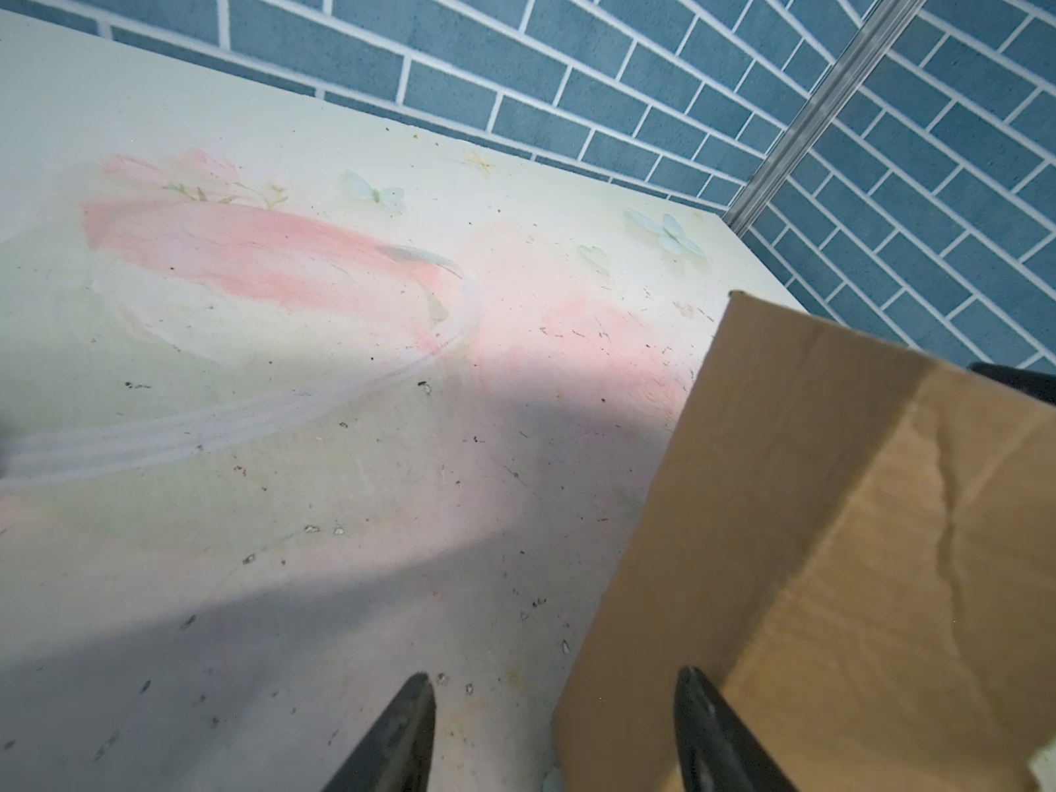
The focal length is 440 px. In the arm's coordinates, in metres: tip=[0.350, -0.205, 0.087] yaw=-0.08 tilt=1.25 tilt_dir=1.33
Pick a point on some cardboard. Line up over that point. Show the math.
Cardboard: at (915, 556)
Spot straight below the gripper: (439, 759)
Gap right in the picture ≈ 0.041 m
Gap up in the picture ≈ 0.010 m
Picture right, in the arm's axes = (cos(yaw), sin(yaw)) = (cos(-0.08), sin(-0.08)) = (0.997, -0.080)
Picture up, in the arm's axes = (-sin(yaw), cos(yaw)) = (0.080, 0.997)
Move = gap right × picture right + gap up × picture up = 0.041 × (0.997, -0.080) + 0.010 × (0.080, 0.997) = (0.042, 0.007) m
New position = tip + move = (0.350, -0.205) + (0.042, 0.007) = (0.392, -0.198) m
Length of the move = √(0.042² + 0.007²) = 0.043 m
Already lined up (within 0.02 m)? 0.043 ≥ 0.02, so no
